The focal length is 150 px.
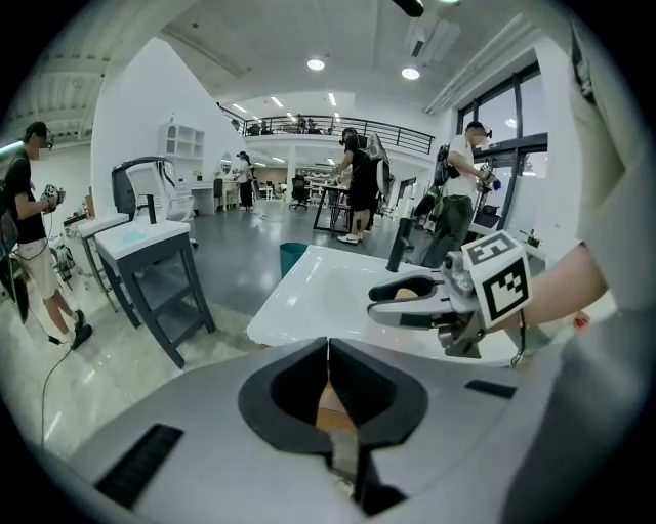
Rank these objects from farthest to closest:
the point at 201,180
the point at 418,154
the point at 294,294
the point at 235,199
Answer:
the point at 418,154
the point at 235,199
the point at 201,180
the point at 294,294

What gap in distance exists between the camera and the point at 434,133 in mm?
4377

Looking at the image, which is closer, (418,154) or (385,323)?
(385,323)

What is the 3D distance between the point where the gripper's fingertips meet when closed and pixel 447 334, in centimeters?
16.3

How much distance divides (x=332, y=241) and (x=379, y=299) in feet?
7.059

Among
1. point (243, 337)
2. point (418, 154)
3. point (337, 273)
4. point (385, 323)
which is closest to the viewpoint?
point (385, 323)

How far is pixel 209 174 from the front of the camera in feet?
9.543

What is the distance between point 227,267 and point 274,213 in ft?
9.362

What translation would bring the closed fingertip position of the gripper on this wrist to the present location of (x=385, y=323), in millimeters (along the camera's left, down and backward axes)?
(-65, 25, -69)

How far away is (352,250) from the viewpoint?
2.114 metres

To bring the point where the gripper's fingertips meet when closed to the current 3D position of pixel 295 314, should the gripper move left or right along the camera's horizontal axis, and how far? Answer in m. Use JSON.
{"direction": "left", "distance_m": 0.073}

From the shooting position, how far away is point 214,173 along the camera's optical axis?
3.093m

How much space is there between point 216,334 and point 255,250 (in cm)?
103.9

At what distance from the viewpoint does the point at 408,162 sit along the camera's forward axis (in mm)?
4917

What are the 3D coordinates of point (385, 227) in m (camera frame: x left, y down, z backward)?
(-1.635, -0.943, -4.149)

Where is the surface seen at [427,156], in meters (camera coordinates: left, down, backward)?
(-3.793, -3.993, -4.591)

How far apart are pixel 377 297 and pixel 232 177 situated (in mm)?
5135

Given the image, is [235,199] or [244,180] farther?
[235,199]

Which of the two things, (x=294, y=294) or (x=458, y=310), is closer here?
(x=458, y=310)

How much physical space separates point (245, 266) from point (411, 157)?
6599mm

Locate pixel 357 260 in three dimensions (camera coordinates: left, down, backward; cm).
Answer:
(-10.6, -0.2, -54.8)

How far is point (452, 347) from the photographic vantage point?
0.153 m

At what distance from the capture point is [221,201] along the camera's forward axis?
353.5 cm

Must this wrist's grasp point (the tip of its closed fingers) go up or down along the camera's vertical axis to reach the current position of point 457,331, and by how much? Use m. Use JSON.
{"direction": "down", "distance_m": 0.035}

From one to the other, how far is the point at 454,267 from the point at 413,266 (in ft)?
1.375

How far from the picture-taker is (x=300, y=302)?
1.101 ft

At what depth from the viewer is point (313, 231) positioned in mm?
2687
